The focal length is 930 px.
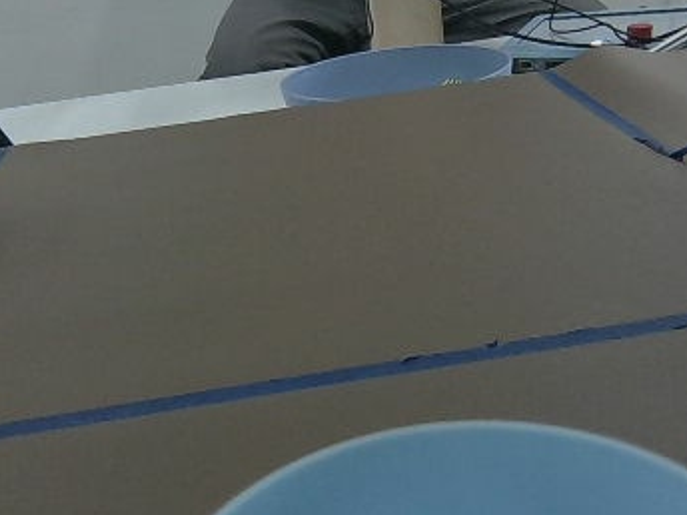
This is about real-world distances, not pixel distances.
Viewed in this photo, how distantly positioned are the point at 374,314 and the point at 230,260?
99mm

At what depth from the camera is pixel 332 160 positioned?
1.828 feet

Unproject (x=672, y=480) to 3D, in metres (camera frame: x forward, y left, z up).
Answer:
(0.165, -0.059, -0.040)

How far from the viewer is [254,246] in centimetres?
44.6

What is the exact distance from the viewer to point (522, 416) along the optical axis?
0.286m

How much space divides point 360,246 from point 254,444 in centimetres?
15.4

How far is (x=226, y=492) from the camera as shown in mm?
271

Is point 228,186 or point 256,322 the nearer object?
point 256,322

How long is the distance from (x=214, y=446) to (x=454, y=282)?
13.0 centimetres

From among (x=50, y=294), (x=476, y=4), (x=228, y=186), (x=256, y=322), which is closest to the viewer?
(x=256, y=322)

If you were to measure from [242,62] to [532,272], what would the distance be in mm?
1063

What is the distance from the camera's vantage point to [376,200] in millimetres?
481

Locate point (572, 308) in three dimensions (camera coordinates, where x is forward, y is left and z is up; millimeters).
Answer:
(345, -86, -19)

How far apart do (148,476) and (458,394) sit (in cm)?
10.1

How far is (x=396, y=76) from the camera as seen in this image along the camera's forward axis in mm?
862

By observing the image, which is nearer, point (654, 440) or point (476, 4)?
point (654, 440)

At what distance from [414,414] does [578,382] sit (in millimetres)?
54

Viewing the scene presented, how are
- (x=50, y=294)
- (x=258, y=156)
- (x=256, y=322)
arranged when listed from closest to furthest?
(x=256, y=322) → (x=50, y=294) → (x=258, y=156)

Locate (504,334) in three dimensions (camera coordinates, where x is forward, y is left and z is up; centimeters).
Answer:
(33.5, -5.8, -2.8)

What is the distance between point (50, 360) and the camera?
0.364 m

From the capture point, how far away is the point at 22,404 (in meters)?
0.335

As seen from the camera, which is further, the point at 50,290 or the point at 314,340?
the point at 50,290

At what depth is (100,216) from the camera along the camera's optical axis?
51.6 cm
